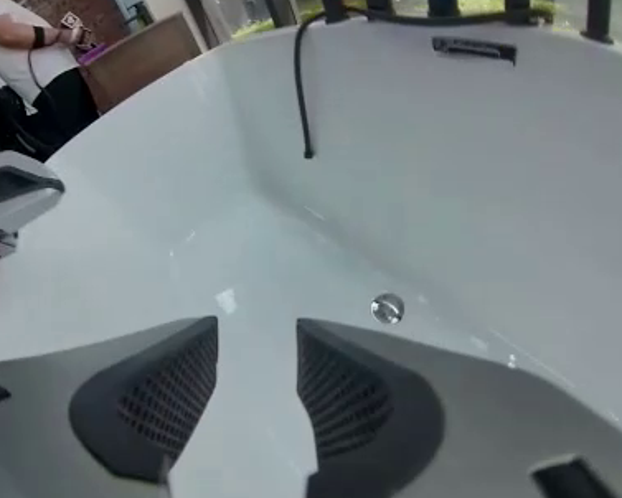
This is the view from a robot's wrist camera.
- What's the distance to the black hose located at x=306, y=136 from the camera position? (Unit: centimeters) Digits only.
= 53
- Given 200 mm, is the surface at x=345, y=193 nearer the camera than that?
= No
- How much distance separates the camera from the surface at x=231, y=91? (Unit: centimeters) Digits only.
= 62
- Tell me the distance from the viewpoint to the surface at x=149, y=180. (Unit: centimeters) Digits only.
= 60
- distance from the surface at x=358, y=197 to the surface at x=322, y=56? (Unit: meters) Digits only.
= 0.30
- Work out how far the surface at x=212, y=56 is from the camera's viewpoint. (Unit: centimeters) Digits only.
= 56
